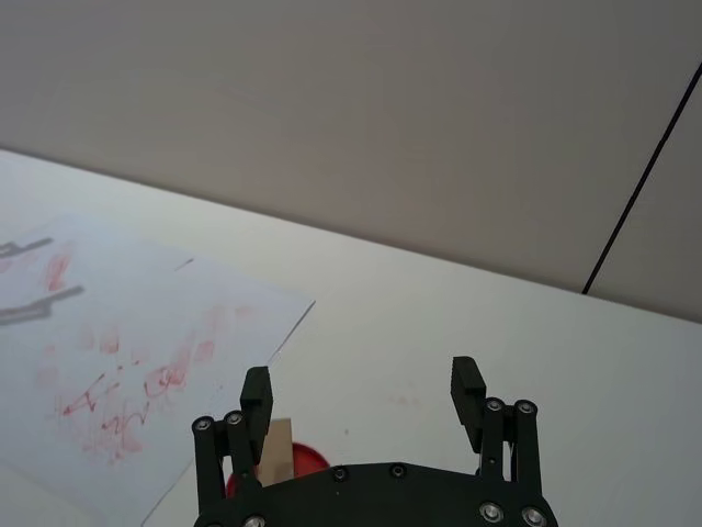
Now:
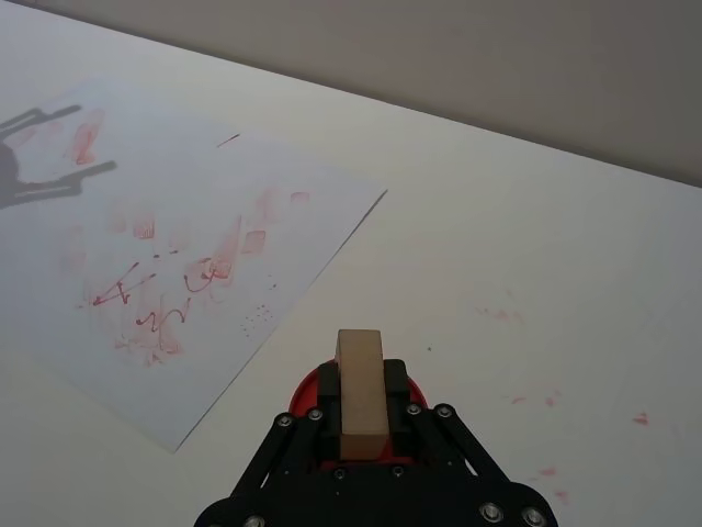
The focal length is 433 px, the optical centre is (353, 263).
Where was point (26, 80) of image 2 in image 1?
[4, 217]
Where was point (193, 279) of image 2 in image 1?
[152, 386]
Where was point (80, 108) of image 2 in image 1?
[52, 240]
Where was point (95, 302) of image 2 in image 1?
[65, 412]
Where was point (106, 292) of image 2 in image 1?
[75, 402]
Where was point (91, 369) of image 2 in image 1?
[59, 471]
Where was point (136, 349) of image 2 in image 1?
[101, 450]
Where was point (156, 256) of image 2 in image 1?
[120, 367]
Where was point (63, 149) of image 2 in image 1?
[37, 278]
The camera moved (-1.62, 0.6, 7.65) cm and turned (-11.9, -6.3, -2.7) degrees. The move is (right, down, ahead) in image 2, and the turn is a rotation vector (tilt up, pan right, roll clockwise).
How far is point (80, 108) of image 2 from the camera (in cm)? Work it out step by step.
In image 1: (52, 240)
Lens distortion: small
Corrected for the turn = (52, 240) rotated by (11.9, 6.3, 2.7) degrees = (112, 139)
Shift in x = 112 - 80 = 32 px
Pixels from centre = 112 - 353 = -241 px
Depth = (focal length * move right - pixels from centre * move ahead) / shift = (433 * (-1.62) - (-241) * 7.65) / 32 = (-701.46 - (-1843.65)) / 32 = 1142.19 / 32 = 35.7 cm
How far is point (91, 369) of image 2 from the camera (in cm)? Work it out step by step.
In image 1: (59, 471)
Lens distortion: small
Corrected for the turn = (59, 471) rotated by (11.9, 6.3, 2.7) degrees = (134, 349)
Shift in x = 134 - 91 = 43 px
Pixels from centre = 134 - 353 = -219 px
Depth = (focal length * move right - pixels from centre * move ahead) / shift = (433 * (-1.62) - (-219) * 7.65) / 43 = (-701.46 - (-1675.35)) / 43 = 973.89 / 43 = 22.6 cm
